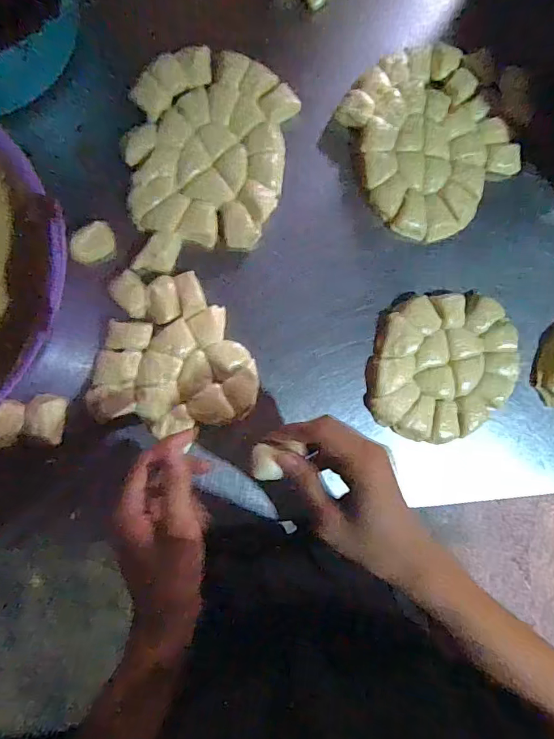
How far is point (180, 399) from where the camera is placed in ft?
1.46

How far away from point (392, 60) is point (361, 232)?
0.613ft

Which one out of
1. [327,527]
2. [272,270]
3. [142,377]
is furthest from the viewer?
[272,270]

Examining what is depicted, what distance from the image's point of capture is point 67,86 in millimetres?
463

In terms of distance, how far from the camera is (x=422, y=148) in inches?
19.62

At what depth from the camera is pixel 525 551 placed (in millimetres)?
1492

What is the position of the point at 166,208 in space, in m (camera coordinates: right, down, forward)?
(-0.109, -0.158, 0.449)

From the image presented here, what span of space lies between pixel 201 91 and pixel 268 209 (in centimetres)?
13.8

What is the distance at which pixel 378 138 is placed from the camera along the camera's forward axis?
0.48 metres

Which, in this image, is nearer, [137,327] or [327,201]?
[137,327]

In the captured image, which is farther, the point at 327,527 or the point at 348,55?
the point at 348,55

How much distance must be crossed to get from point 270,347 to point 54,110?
1.047ft

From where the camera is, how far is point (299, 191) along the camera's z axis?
0.50 m

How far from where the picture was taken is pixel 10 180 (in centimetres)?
36.6

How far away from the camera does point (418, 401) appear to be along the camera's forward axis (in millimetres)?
486

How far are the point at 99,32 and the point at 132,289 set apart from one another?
0.28 m

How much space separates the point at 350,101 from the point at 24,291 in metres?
0.38

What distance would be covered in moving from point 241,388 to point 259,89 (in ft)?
1.03

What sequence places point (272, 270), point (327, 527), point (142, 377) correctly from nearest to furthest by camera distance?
point (327, 527) < point (142, 377) < point (272, 270)

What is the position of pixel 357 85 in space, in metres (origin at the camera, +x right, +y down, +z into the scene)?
(0.087, -0.305, 0.491)

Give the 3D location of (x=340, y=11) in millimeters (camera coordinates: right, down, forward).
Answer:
(75, -423, 538)

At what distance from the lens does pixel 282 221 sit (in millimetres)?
490

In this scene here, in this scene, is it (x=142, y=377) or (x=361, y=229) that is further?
(x=361, y=229)
